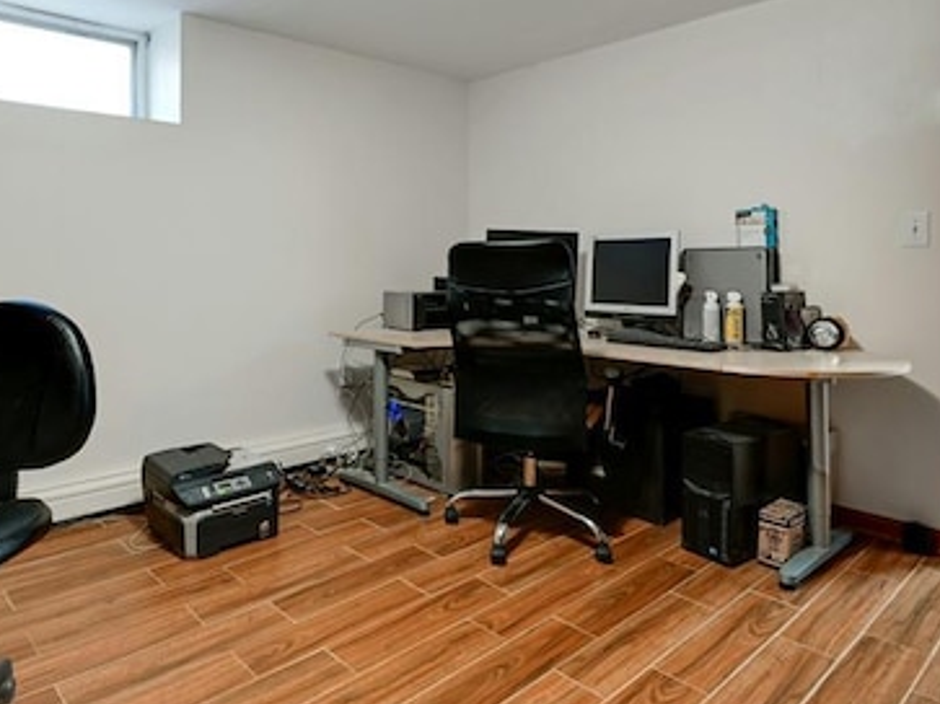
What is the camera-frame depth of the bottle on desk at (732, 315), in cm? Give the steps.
Edges: (733, 290), (733, 347)
Physical span across the view ≈ 23.8 cm
Apparent span = 347 − 290 = 57 px
Focal length ≈ 660 px
Distance = focal length × physical span / apparent span = 660 × 23.8 / 57 = 275.6 cm
